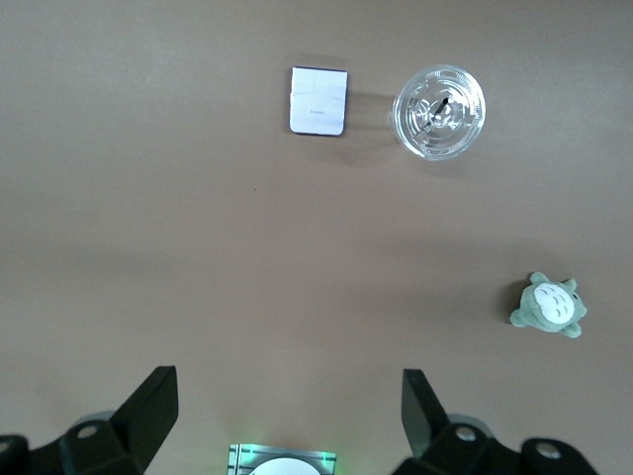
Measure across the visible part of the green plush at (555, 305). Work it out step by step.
Physical span ≈ 10.3 cm
Endpoints: (521, 298), (585, 311)
Apparent span = √((585 - 521)² + (311 - 298)²) = 65 px
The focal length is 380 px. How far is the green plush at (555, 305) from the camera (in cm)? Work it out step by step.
Distance = focal length · physical span / apparent span = 380 · 10.3 / 65 = 60.2 cm
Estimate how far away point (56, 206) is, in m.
0.569
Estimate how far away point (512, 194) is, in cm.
58.1
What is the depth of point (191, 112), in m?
0.540
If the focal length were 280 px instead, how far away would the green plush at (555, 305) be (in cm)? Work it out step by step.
Distance = focal length · physical span / apparent span = 280 · 10.3 / 65 = 44.4 cm
